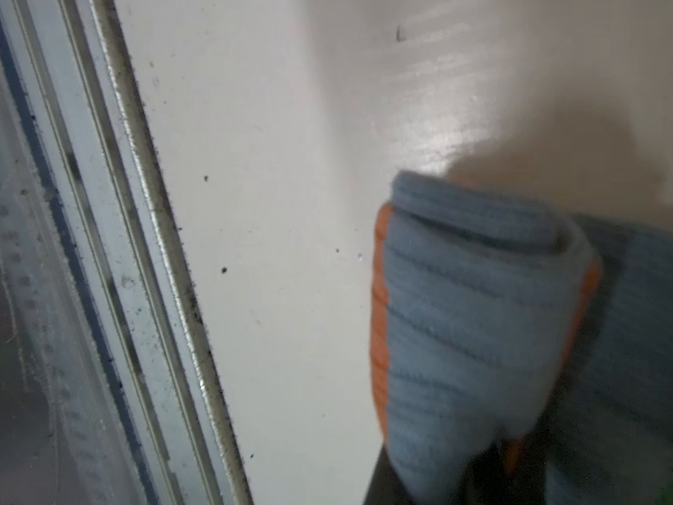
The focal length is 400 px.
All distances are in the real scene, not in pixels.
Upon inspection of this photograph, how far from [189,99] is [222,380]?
0.10 meters

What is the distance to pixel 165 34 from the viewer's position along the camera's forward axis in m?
0.13

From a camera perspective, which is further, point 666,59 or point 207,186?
point 207,186

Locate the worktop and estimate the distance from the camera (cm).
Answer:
(442, 127), 8.5 cm

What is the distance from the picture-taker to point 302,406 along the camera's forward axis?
144 mm

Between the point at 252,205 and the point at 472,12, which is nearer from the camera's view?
the point at 472,12

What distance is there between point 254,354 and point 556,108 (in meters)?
0.12

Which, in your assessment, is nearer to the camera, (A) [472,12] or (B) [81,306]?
(A) [472,12]

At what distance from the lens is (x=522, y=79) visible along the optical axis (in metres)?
0.07

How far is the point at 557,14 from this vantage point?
0.211 feet

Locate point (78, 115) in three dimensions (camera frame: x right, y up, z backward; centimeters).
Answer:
(-9.0, 4.8, -17.0)

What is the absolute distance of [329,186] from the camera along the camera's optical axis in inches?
4.32

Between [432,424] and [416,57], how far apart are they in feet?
0.23

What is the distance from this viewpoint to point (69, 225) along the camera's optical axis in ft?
0.64

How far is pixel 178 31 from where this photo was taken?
0.13 meters

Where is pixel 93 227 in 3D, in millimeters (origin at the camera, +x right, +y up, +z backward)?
(-92, 11, -187)

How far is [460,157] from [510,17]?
2.8 cm

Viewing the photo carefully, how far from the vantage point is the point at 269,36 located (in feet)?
0.35
